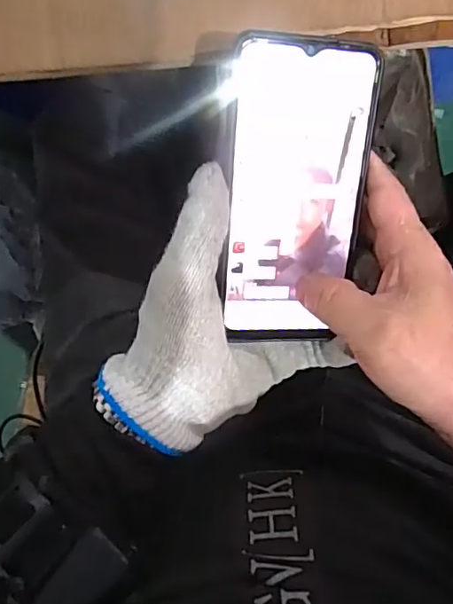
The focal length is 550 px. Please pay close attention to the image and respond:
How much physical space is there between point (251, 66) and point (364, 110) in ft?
0.206

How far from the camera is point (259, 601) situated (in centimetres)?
25.3

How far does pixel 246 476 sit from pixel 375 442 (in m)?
0.118

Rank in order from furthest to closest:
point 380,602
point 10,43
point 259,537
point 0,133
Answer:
point 0,133 → point 10,43 → point 259,537 → point 380,602

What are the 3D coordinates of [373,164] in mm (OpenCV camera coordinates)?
(79, -74, 285)

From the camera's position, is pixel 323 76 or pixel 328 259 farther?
pixel 328 259

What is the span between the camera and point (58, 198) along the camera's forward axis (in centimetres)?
46.2

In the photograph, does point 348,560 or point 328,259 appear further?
point 328,259

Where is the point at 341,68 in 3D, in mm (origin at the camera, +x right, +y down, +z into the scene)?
(58, -116, 263)

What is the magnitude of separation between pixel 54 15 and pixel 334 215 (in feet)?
0.671

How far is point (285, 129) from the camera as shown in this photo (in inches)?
10.77

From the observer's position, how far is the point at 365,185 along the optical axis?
288mm

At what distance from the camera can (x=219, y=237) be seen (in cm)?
28.2

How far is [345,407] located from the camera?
1.337 ft

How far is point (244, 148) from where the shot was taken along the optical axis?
0.274m

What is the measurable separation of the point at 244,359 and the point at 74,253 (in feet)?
0.697

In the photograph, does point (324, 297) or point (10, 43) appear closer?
point (324, 297)

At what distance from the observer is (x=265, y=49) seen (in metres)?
0.255

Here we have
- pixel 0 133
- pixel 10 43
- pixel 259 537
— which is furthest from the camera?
pixel 0 133

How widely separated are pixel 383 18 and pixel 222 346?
0.205 m

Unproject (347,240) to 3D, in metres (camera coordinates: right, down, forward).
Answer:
(0.068, -0.035, 0.299)

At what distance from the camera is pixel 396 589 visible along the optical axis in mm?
259

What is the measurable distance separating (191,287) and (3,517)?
0.489ft
